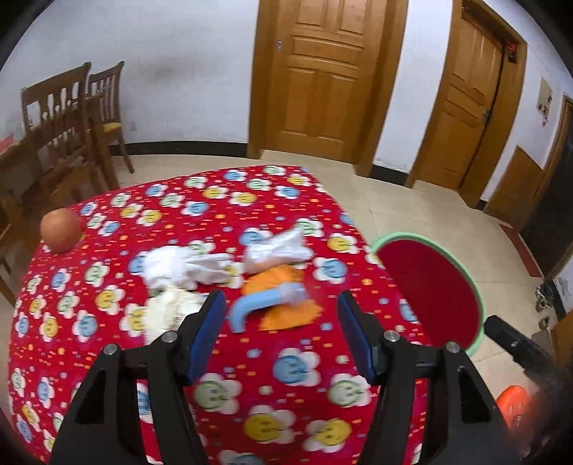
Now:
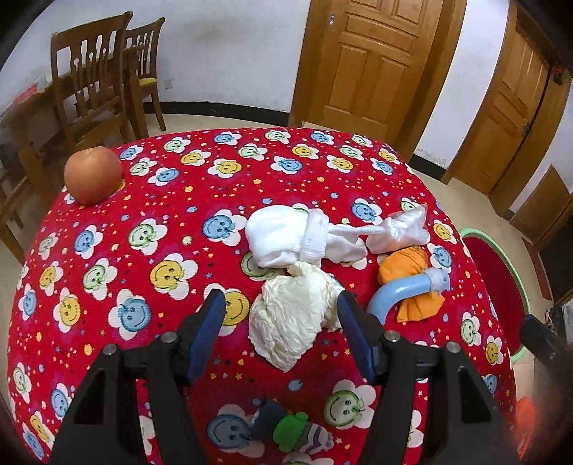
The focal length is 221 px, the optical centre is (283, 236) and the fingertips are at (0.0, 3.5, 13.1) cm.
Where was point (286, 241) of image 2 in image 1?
[160, 271]
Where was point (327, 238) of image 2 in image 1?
[186, 266]
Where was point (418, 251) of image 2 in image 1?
[283, 268]
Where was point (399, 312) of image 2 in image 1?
[262, 322]
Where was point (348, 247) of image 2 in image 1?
[206, 272]
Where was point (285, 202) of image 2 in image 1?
[186, 240]
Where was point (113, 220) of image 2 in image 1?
[76, 264]
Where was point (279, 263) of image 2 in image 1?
[160, 286]
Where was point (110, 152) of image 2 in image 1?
[71, 212]
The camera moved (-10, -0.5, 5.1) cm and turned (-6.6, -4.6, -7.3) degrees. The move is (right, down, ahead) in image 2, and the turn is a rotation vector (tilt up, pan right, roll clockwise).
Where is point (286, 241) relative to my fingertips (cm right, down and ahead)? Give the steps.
Same point in image 1: (160, 271)
Lens distortion: too large to triangulate
Depth ≈ 13.6 cm
Right of the camera = (x − centre x) × depth / focal length = (286 − 283) × 13.6 / 221 = 0.2 cm
Down from the camera = (y − centre y) × depth / focal length = (241 − 236) × 13.6 / 221 = 0.3 cm
Offset = (right, down, depth) − fingertips = (0.2, 0.3, 13.6) − (0.0, 3.5, 13.1) = (0.2, -3.2, 0.5) cm
Would the fingertips close on that exact spot? no
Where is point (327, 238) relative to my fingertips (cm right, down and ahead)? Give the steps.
Same point in image 1: (186, 266)
Lens distortion: too large to triangulate
Depth ≈ 13.7 cm
Right of the camera = (x − centre x) × depth / focal length = (327 − 283) × 13.7 / 221 = 2.7 cm
Down from the camera = (y − centre y) × depth / focal length = (238 − 236) × 13.7 / 221 = 0.1 cm
Offset = (right, down, depth) − fingertips = (2.7, 0.1, 13.7) − (0.0, 3.5, 13.1) = (2.7, -3.4, 0.6) cm
Would the fingertips close on that exact spot? no
